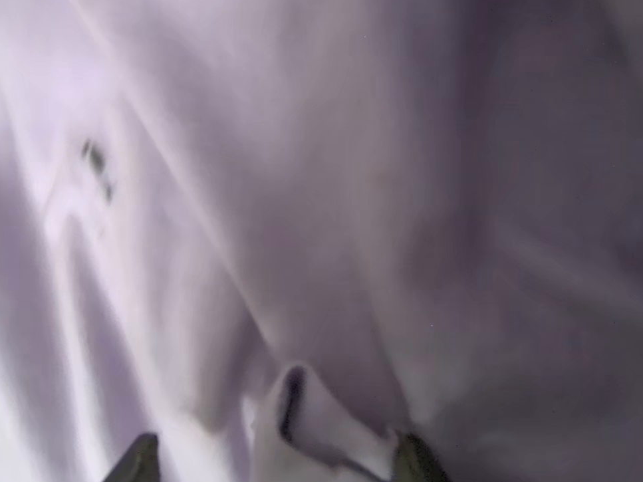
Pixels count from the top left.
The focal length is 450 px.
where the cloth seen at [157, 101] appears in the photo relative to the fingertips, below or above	above
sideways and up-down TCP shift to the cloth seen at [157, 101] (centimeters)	left 2.6, up 6.1
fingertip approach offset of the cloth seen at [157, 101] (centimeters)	3.8
